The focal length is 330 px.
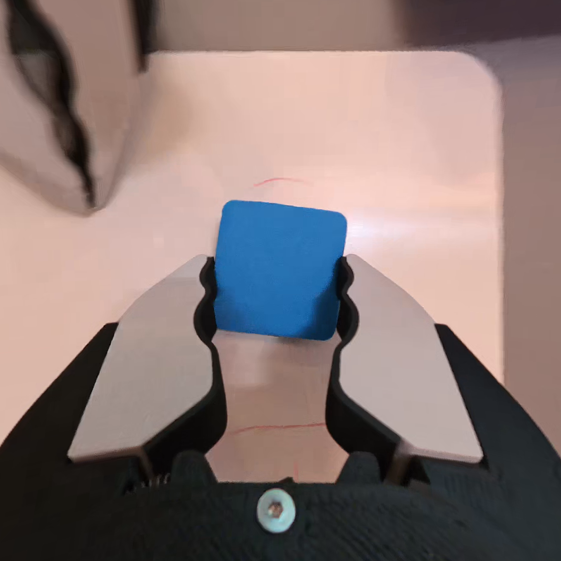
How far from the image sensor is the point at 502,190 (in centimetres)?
15.3

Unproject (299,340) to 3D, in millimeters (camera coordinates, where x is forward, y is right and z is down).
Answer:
(150, 9, 27)

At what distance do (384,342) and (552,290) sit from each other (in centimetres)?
11.9

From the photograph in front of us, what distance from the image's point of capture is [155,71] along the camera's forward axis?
147 mm

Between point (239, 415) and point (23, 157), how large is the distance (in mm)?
128

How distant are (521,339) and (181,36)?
0.676 ft

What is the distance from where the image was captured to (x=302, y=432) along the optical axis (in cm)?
15.1

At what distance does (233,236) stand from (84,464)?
88 mm

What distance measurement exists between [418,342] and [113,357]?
0.251 feet

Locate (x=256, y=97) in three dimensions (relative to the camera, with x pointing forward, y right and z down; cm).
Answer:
(14.9, -1.1, -8.2)

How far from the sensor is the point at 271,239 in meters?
0.129

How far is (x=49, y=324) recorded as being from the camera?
14.7cm

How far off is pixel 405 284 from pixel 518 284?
2.04 inches

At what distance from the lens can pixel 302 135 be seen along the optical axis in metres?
0.149

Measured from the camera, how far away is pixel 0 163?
146 millimetres

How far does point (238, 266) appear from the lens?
129mm

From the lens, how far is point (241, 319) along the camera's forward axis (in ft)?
0.421

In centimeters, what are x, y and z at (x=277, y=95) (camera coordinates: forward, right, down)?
(14.9, -0.1, -8.3)
